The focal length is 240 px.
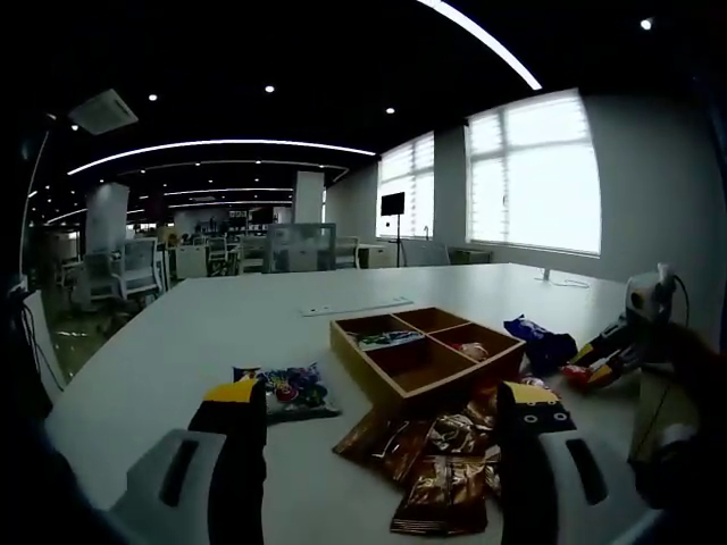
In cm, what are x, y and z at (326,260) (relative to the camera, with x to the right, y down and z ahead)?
(-30.2, -8.3, 137.8)

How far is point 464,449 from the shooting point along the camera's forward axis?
14.5 centimetres

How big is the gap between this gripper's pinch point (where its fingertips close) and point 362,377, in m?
0.140

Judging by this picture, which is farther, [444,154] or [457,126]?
[444,154]

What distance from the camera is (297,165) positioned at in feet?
16.938

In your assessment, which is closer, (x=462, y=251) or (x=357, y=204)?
(x=462, y=251)

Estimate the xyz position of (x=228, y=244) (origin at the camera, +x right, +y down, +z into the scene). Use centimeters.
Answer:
(-343.0, -69.2, 468.2)

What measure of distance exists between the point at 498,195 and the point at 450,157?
976 millimetres

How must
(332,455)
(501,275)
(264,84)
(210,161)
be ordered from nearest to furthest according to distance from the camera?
(332,455), (501,275), (264,84), (210,161)

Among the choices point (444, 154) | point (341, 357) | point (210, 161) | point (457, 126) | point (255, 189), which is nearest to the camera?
point (341, 357)

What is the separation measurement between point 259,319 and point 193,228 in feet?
21.321

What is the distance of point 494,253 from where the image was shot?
259.6cm

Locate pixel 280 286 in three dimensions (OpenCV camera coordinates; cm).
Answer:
(-33.0, 4.0, 75.6)

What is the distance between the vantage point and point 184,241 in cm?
446.8

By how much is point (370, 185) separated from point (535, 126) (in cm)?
366.7

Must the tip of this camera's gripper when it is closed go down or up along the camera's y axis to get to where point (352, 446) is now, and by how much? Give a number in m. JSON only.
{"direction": "down", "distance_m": 0.090}

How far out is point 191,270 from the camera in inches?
160.87

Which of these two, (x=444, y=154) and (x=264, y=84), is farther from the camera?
(x=444, y=154)

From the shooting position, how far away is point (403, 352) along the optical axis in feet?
0.941

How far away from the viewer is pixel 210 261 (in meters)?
4.440

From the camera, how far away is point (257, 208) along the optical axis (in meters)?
5.464

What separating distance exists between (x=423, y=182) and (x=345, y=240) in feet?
5.222

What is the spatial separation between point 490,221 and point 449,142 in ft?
4.467

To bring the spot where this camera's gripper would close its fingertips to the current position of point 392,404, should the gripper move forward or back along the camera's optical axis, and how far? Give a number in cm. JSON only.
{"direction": "forward", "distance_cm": 6.8}

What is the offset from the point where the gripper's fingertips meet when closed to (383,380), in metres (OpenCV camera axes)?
(0.008, 0.049, 0.082)

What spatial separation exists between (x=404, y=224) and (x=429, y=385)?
4.090m

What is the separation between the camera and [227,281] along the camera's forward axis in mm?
793
